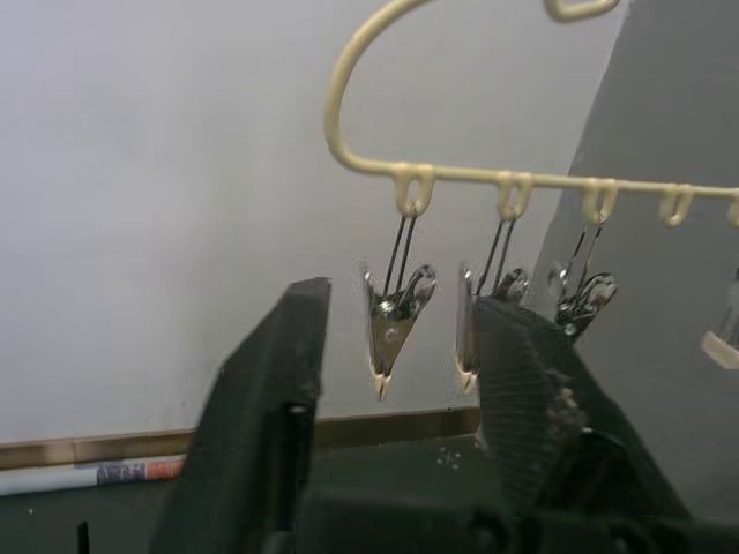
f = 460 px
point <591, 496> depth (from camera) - 65 mm.
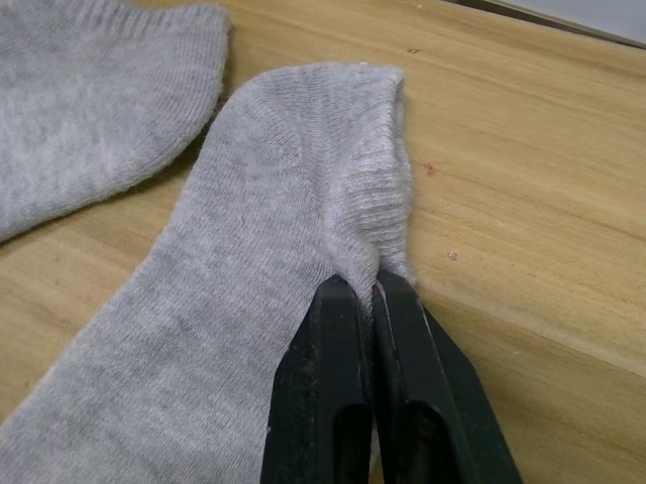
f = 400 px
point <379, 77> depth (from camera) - 114 mm.
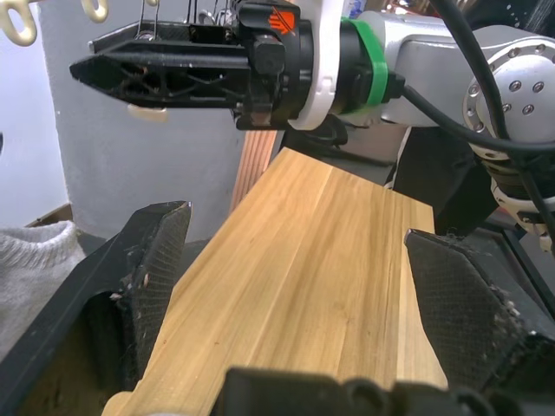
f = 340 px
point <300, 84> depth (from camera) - 157 mm.
